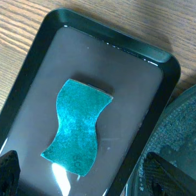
Operator: Work out how far the gripper fingertips are from the teal sponge at pixel (77, 128).
Robot: 0.141 metres
